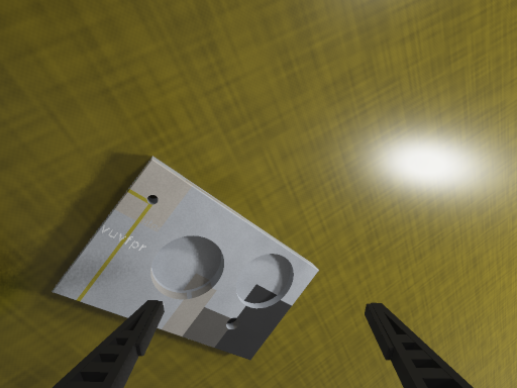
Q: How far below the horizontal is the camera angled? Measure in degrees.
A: around 65 deg
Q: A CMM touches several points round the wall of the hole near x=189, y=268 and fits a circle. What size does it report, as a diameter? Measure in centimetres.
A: around 4 centimetres
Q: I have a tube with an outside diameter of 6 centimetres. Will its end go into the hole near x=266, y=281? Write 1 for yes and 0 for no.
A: 0
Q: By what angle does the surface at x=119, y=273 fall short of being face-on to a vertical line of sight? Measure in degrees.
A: around 0 deg
